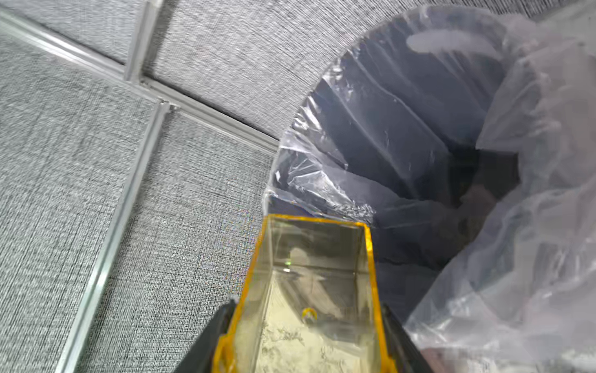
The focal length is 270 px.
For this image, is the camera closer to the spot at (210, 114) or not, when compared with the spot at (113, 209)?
Nope.
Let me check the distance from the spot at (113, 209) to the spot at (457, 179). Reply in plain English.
Close to 72.1 cm.
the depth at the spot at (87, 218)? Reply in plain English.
I'd estimate 63.7 cm.
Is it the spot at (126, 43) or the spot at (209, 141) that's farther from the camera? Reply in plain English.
The spot at (209, 141), it's more distant.
